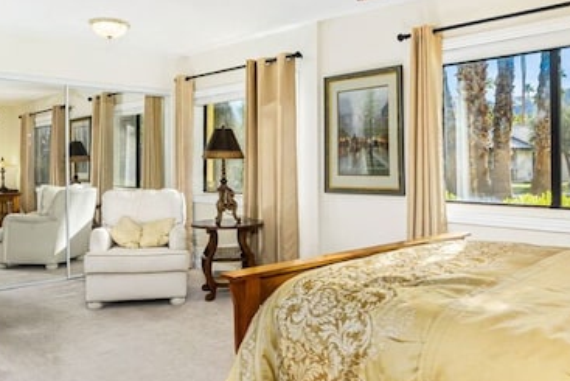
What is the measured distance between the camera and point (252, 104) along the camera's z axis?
17.8 feet

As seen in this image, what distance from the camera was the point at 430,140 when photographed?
403 centimetres

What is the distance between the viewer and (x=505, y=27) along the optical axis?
149 inches

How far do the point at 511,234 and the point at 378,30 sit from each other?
2011mm

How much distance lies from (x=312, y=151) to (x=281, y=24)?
1.29 m

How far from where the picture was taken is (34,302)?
4703 mm

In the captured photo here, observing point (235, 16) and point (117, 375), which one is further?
point (235, 16)

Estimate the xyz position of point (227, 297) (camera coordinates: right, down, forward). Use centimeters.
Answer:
(-52, 97, 489)

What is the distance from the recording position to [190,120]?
6.29m

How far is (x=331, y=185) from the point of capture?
16.2ft

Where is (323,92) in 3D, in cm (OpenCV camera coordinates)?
(37, -92, 496)

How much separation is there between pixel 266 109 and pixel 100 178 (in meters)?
2.08

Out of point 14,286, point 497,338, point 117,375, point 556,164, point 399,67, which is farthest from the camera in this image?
point 14,286

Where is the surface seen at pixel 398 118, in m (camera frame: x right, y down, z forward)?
(0.94, -0.60, 4.39)

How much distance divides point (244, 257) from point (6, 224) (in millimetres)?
2351

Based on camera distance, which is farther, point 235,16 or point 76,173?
point 76,173

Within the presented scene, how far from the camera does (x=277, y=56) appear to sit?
17.4 ft

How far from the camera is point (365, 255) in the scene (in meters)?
2.58

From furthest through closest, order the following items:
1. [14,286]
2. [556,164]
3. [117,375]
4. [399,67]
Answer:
1. [14,286]
2. [399,67]
3. [556,164]
4. [117,375]

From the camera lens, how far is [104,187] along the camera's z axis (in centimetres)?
599

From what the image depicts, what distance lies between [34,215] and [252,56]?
278 cm

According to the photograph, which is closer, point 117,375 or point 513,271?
point 513,271

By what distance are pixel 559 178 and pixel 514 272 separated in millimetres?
1913
